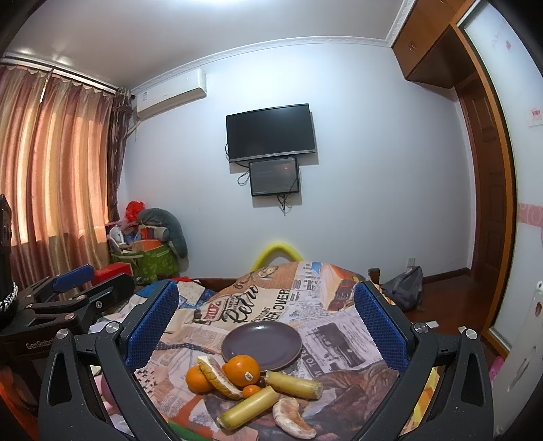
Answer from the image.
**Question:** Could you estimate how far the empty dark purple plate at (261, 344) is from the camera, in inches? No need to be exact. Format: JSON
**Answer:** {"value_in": 18}

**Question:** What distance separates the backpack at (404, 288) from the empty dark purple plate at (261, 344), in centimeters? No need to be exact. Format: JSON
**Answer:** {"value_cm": 137}

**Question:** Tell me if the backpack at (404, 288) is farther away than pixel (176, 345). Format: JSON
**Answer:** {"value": true}

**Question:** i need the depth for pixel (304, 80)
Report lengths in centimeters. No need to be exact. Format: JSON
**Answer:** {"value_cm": 155}

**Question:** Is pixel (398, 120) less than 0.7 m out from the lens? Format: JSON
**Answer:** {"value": false}

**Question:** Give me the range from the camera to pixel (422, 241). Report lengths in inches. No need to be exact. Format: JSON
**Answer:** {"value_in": 62}

